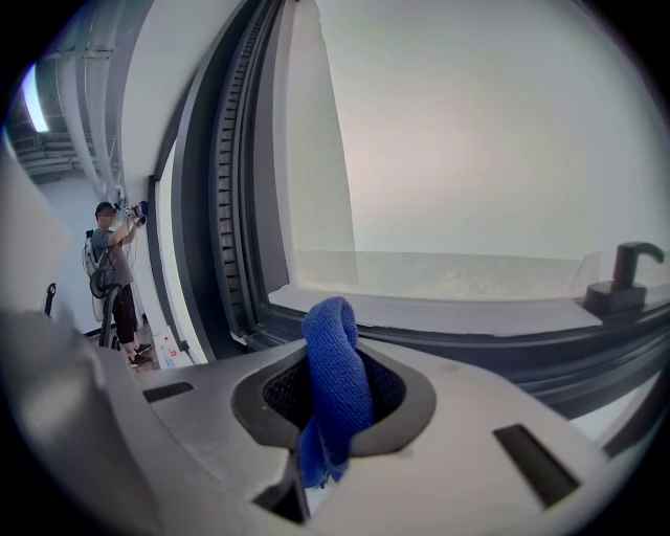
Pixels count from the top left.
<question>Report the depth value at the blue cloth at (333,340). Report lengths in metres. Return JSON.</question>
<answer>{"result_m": 0.067}</answer>
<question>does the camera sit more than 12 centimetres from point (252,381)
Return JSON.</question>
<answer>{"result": false}</answer>
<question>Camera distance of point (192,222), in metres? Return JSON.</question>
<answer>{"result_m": 0.128}</answer>
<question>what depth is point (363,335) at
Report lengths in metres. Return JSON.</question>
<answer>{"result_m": 0.105}</answer>
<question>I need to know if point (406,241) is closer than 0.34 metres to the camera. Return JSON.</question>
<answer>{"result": true}</answer>
